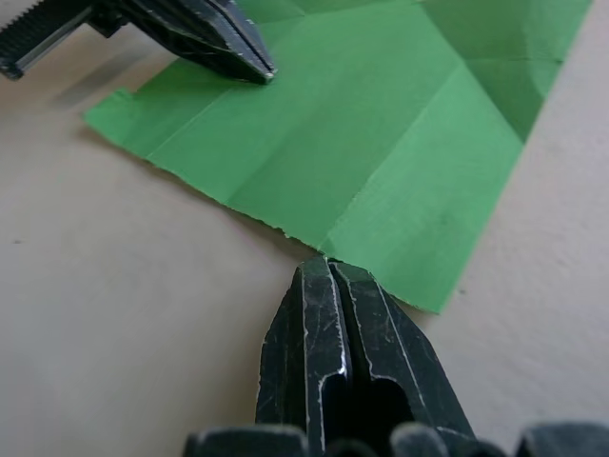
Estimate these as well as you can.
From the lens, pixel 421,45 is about 139 mm away.
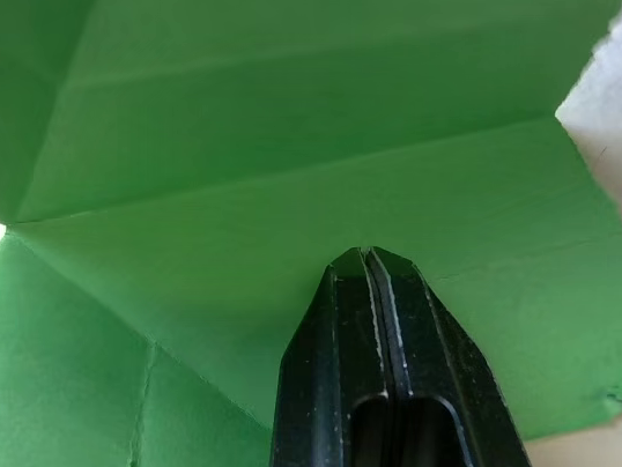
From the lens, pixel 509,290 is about 97 mm away.
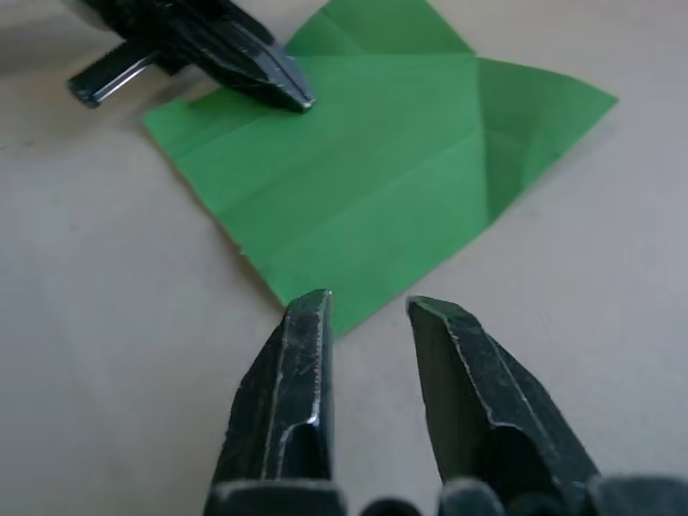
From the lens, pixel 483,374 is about 66 mm away.
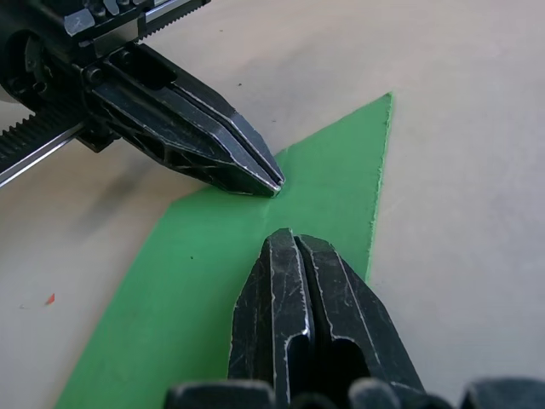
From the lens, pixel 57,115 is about 122 mm away.
